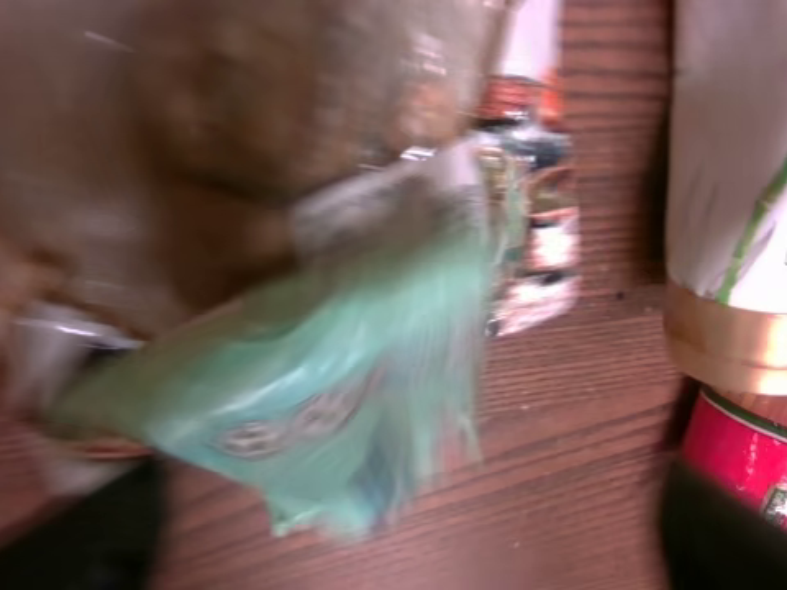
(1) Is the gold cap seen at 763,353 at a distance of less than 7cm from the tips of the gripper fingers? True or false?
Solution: false
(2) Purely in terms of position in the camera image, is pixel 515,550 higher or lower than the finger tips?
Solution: lower
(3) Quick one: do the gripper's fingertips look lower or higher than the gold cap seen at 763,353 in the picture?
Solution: lower
